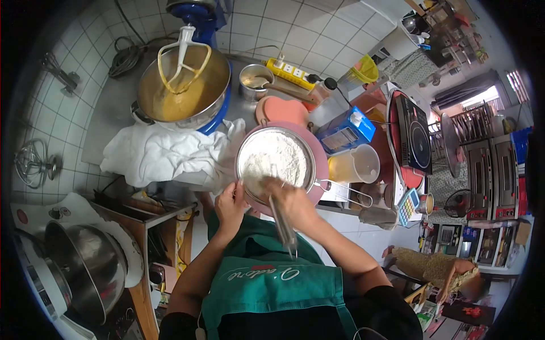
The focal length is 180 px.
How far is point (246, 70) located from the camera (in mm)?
526

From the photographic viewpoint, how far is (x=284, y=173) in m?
0.465

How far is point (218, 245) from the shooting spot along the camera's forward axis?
1.094 ft

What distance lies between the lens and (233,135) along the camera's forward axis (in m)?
0.476

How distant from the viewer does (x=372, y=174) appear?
46.0cm

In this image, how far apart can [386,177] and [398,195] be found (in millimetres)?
285

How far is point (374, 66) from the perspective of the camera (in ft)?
4.010

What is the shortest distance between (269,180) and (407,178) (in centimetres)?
67.6

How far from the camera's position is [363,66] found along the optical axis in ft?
4.231

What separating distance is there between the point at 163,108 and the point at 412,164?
0.920m

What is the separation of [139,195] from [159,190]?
0.879 ft

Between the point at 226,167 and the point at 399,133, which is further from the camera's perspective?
the point at 399,133

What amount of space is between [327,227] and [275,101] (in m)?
0.396

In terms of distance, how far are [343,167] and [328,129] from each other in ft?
0.457

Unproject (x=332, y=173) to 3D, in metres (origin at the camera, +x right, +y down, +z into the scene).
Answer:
(0.197, 0.004, 0.556)

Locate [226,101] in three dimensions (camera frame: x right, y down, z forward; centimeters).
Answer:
(-15.0, -23.1, 52.2)

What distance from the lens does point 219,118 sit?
0.505 m

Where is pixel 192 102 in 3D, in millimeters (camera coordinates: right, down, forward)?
(-222, -195, 417)

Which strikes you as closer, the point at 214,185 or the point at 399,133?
the point at 214,185

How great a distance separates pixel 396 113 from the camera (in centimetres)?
63.2
